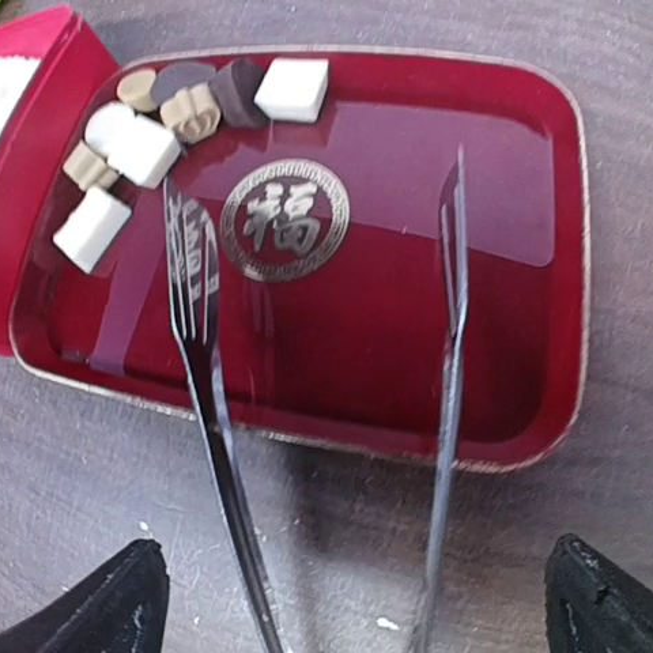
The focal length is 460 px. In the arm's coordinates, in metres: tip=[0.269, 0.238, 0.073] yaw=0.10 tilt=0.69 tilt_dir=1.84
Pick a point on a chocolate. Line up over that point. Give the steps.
Chocolate: pixel (236, 85)
Where the gripper would land: (378, 522)
Error right in the image ~ -0.053 m
Error up in the image ~ 0.176 m
Image right, in the arm's axes = (cos(yaw), sin(yaw)) = (cos(0.10), sin(0.10)) = (0.995, 0.100)
Image up, in the arm's axes = (-sin(yaw), cos(yaw)) = (-0.100, 0.995)
Move = error right * image right + error up * image up = -0.053 * (0.995, 0.100) + 0.176 * (-0.100, 0.995) = (-0.070, 0.170) m
Goal = tip + move = (0.269, 0.238) + (-0.070, 0.170) = (0.199, 0.408) m
Distance to move = sqrt((-0.070)**2 + 0.170**2) = 0.184 m
Lined up to begin with (within 0.02 m)? 0.184 >= 0.02, so no
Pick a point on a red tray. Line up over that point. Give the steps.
Red tray: pixel (332, 350)
Where the gripper would land: (378, 522)
Error right in the image ~ -0.016 m
Error up in the image ~ 0.065 m
Image right, in the arm's axes = (cos(yaw), sin(yaw)) = (cos(0.10), sin(0.10)) = (0.995, 0.100)
Image up, in the arm's axes = (-sin(yaw), cos(yaw)) = (-0.100, 0.995)
Move = error right * image right + error up * image up = -0.016 * (0.995, 0.100) + 0.065 * (-0.100, 0.995) = (-0.022, 0.063) m
Goal = tip + move = (0.269, 0.238) + (-0.022, 0.063) = (0.247, 0.301) m
Distance to move = sqrt((-0.022)**2 + 0.063**2) = 0.067 m
Lined up to begin with (within 0.02 m)? 0.067 >= 0.02, so no
